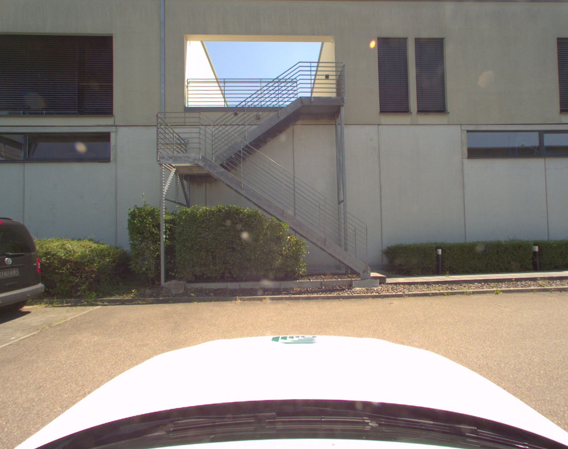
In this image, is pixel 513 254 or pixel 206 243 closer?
pixel 206 243

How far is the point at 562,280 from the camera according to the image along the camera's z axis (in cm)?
687

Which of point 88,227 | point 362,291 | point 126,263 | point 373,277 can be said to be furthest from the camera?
point 88,227

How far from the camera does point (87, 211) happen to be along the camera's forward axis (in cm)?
909

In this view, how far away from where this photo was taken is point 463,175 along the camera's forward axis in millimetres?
9341

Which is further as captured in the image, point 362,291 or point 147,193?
point 147,193

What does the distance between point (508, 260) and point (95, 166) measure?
1305 cm

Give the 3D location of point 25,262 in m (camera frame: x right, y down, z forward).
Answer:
(-4.85, 0.70, 5.32)

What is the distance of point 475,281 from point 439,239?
2.53 m

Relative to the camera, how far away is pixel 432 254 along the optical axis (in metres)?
7.97

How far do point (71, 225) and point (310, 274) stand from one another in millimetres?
7759

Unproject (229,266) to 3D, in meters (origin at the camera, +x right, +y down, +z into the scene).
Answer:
(-1.35, 1.03, 6.89)

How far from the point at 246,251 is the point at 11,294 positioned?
170 inches

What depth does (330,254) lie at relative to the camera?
7.92m

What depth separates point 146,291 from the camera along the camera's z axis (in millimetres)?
6614

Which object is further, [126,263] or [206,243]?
[126,263]

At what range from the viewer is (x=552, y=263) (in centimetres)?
806

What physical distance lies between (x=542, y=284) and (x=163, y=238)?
928cm

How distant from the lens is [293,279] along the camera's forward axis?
22.7 ft

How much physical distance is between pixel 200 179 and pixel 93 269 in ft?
13.0

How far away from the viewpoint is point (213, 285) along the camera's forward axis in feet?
22.4

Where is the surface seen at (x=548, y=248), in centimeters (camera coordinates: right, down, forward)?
(781, 69, 801)

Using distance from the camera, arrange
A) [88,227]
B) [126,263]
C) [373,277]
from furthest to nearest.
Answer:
[88,227] → [126,263] → [373,277]
